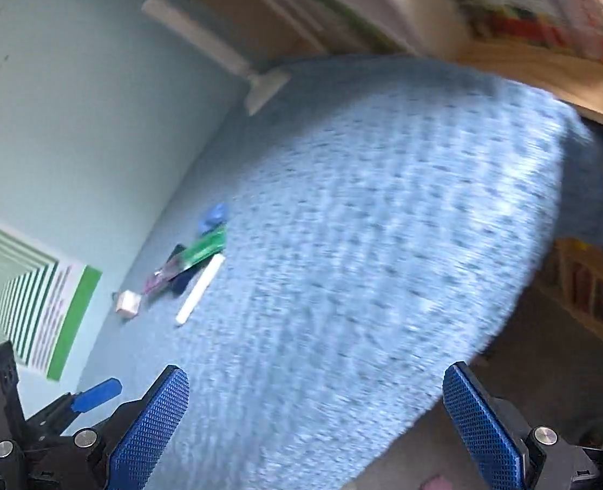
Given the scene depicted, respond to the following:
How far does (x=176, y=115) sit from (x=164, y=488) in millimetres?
727

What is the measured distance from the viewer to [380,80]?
344 mm

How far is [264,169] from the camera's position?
440 mm

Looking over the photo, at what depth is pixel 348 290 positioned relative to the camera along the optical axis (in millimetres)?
250

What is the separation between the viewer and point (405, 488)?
70.7cm

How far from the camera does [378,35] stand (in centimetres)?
37.8

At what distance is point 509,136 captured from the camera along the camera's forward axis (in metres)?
0.207

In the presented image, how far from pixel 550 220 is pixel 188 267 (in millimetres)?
439

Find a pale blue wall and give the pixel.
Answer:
(13,88)

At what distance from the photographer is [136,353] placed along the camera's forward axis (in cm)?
52.1

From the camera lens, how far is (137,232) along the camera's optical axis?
779 millimetres

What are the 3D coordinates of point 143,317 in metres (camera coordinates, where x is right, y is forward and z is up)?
(-0.299, 0.563, -0.128)

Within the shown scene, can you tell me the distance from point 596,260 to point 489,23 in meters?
0.396

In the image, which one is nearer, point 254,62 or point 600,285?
point 600,285

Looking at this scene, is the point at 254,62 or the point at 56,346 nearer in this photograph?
the point at 254,62

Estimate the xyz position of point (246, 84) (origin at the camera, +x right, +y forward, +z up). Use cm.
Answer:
(-13.5, 72.6, 38.7)

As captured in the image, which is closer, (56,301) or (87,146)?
(87,146)

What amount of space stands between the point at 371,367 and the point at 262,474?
0.444 ft
